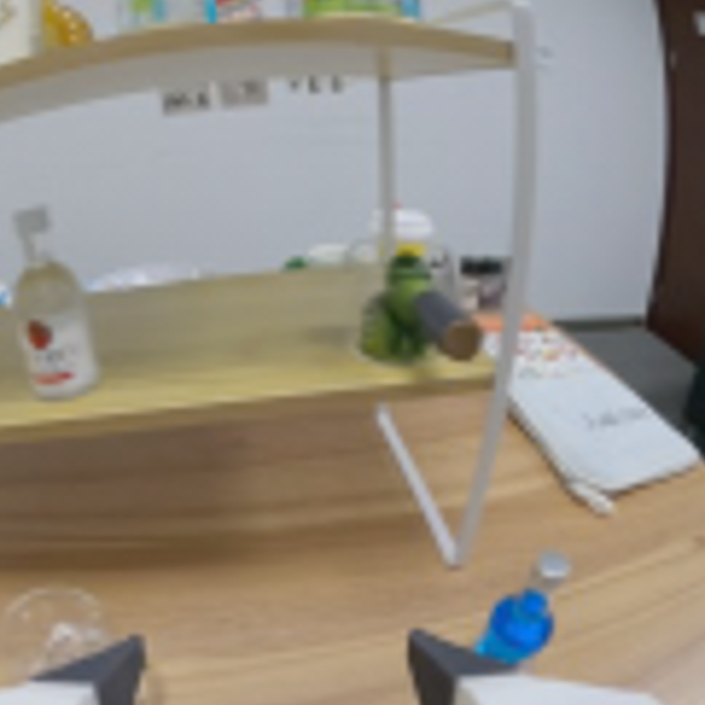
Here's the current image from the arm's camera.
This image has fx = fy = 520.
Of the red label at (55, 329) and pixel (573, 288), the one nearer the lens is the red label at (55, 329).
Comparing how far the two-tier wooden shelf at (195, 399) and the white shelf leg at (428, 503) are from the camera, the farther is the white shelf leg.
Depth-wise, of pixel (573, 317) and pixel (8, 241), the nearer is pixel (8, 241).
A string stretched from pixel (8, 241) to the white shelf leg at (428, 503) would measure 2064 mm.
The range from the camera to pixel (235, 533) is 363 mm.
Pixel (329, 457) has a depth from the camera of 454 mm.
The camera is separated from pixel (387, 591) by 321 mm.
Measured from the camera, pixel (585, 562) is 343 mm away.
